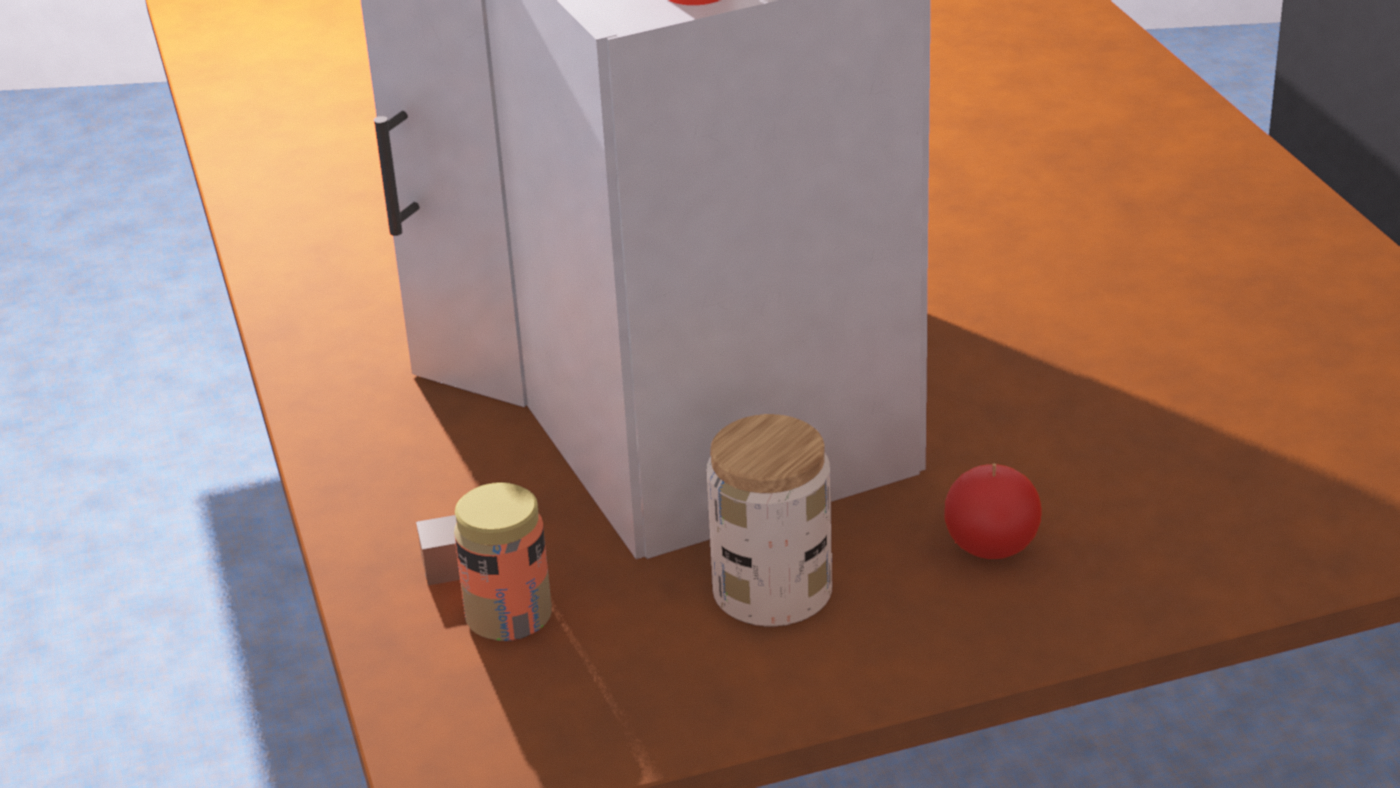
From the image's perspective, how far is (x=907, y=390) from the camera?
71.12 inches

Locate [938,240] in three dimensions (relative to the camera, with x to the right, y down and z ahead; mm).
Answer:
(226, -145, 2168)

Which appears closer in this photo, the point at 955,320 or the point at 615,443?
the point at 615,443

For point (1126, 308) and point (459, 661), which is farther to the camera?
point (1126, 308)

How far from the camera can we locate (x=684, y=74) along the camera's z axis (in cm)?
157.5

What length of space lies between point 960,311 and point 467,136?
0.497m

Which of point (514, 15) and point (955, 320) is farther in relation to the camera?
point (955, 320)

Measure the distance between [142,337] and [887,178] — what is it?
220.6cm

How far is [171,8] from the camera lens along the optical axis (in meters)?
2.700

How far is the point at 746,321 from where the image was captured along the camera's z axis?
1705 mm

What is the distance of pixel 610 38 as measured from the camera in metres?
1.538

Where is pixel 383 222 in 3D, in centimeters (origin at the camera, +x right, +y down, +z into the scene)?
(-31.0, -16.8, 224.6)

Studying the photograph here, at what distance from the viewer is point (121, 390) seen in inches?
138.51

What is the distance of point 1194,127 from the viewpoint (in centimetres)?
233.4

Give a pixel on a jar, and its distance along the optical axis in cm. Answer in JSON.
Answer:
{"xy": [770, 520], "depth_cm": 164.3}

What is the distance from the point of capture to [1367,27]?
9.990 feet

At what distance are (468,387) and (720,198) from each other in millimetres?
427

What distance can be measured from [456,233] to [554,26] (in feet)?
1.059
